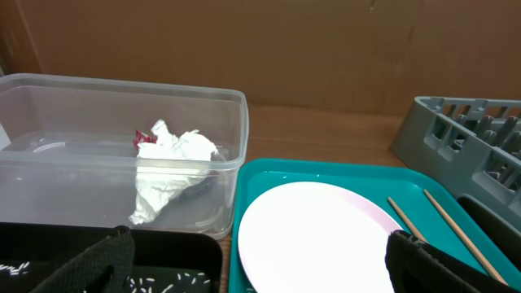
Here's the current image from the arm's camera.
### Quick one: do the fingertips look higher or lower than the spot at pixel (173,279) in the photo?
In the photo, the fingertips appear higher than the spot at pixel (173,279).

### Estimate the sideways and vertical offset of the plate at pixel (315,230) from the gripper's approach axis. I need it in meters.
In the end effector's frame, pointing the fingers straight at the plate at pixel (315,230) calls for a shift of 0.063 m to the right and 0.147 m down.

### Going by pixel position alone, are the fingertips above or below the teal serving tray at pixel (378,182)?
In the frame, the fingertips are below the teal serving tray at pixel (378,182).

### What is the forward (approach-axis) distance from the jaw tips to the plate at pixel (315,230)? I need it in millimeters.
That'd be 160 mm.

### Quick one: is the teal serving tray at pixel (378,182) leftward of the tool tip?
No.

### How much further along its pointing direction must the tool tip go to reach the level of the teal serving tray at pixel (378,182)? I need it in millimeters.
Roughly 267 mm ahead of the tips.

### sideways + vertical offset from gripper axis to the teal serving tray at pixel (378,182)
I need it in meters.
Move 0.180 m to the right and 0.153 m down.

